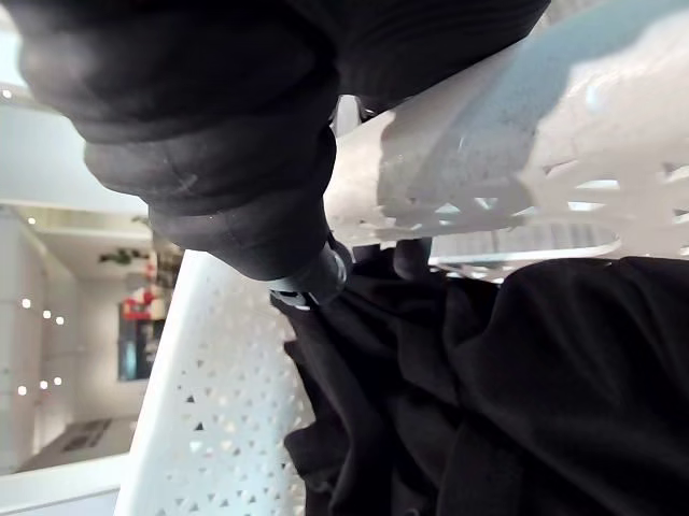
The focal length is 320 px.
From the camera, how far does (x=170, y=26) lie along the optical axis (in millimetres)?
35

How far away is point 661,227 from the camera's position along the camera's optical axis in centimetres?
6.5

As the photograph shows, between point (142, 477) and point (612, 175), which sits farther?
point (142, 477)

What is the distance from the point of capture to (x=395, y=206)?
96 millimetres

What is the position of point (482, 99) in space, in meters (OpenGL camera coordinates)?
(0.028, 0.032, -0.063)

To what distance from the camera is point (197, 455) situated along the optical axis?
16.5 cm

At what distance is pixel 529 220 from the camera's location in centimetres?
7.9

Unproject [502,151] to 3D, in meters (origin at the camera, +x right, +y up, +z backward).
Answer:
(0.032, 0.023, -0.063)

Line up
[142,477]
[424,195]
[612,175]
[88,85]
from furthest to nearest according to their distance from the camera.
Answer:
[142,477] > [424,195] > [612,175] > [88,85]

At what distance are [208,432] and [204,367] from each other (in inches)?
1.31

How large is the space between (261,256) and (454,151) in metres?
0.046

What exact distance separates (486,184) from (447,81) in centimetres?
2.3

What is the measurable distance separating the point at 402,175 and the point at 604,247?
54 mm

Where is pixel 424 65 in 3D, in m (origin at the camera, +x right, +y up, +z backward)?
(0.018, 0.041, -0.066)

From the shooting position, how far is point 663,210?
0.198ft

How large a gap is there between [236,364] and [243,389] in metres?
0.014

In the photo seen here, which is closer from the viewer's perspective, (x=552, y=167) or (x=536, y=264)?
(x=552, y=167)

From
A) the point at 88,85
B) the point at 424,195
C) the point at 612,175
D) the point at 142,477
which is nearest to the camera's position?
the point at 88,85

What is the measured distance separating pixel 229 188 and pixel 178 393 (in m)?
0.147

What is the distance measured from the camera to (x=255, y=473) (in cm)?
17.8

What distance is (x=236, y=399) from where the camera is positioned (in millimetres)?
177

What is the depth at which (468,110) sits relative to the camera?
65 mm

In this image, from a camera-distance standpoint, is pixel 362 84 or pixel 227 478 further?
pixel 227 478
